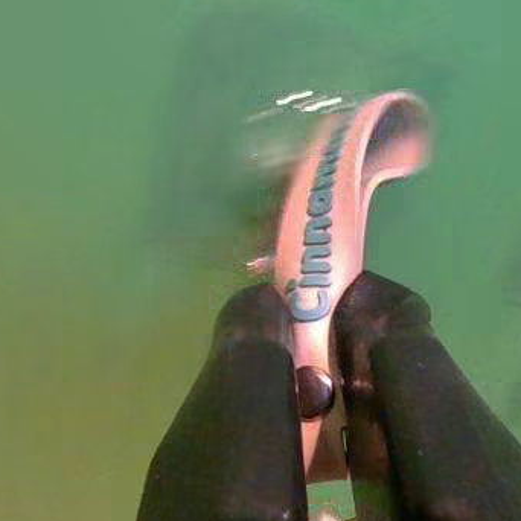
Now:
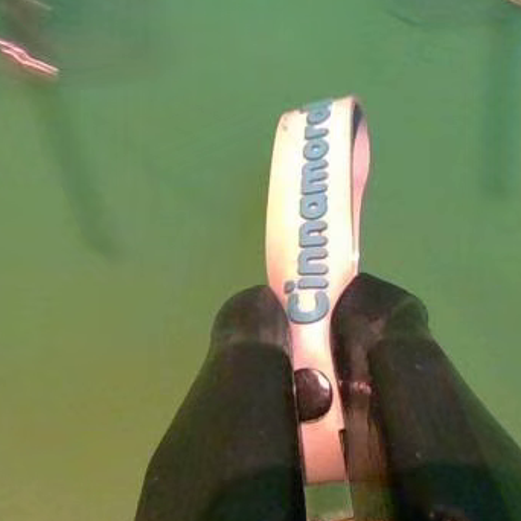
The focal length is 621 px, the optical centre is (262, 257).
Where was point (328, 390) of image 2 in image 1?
moved
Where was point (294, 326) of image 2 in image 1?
moved
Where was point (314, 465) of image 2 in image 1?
moved
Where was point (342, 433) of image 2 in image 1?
moved
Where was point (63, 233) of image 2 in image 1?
out of view
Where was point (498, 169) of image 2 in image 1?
hidden
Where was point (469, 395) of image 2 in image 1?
on the gripper
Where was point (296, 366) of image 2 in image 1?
moved
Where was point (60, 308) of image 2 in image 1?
out of view
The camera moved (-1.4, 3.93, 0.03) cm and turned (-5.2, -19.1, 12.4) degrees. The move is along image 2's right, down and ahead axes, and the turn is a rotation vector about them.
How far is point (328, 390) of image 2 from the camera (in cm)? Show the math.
Match in image 1: it moved, so can't triangulate
Estimated depth ≈ 8.7 cm
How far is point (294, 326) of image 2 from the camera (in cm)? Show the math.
Match in image 1: it moved, so can't triangulate
Estimated depth ≈ 9.1 cm
